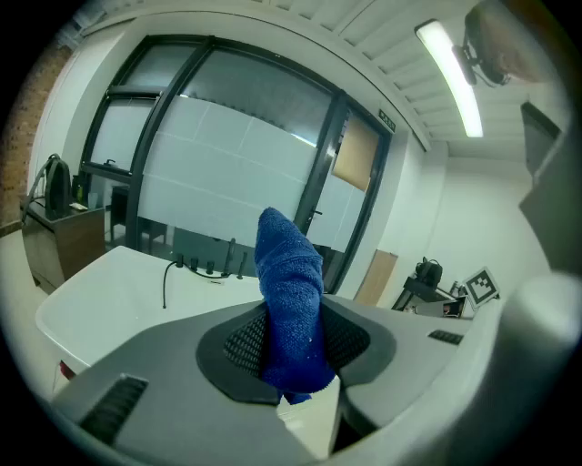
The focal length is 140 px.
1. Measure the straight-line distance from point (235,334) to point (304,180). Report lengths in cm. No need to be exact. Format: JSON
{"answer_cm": 139}
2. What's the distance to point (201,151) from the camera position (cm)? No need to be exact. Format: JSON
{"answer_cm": 94}
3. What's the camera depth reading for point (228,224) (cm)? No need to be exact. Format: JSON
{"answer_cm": 119}
